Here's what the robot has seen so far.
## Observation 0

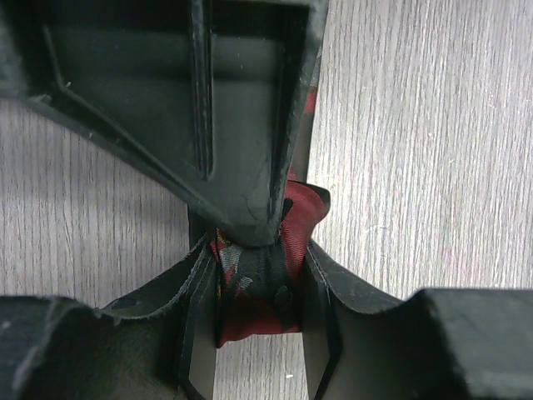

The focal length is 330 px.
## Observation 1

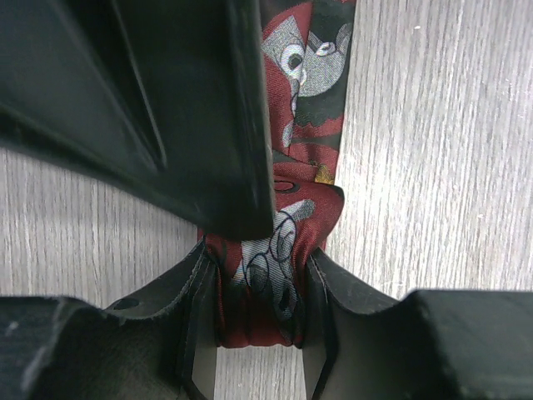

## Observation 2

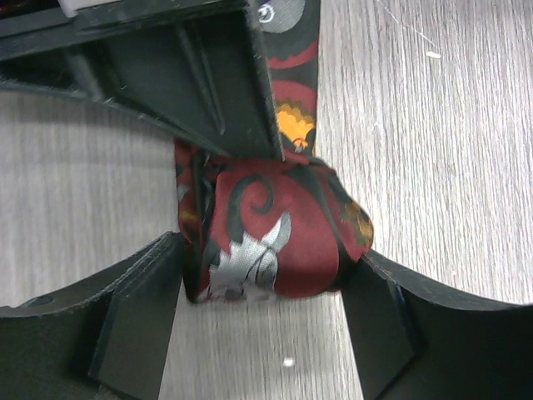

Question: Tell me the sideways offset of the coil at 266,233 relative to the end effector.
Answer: Around 0.3 centimeters to the right.

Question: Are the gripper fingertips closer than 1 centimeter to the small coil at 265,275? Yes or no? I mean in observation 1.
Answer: no

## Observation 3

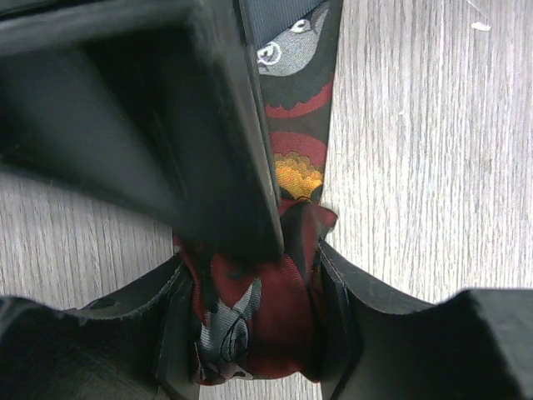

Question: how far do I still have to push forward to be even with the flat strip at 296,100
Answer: Roughly 5.1 centimeters ahead of the tips.

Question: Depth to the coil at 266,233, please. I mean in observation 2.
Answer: The camera is 10.8 centimeters from the coil at 266,233.

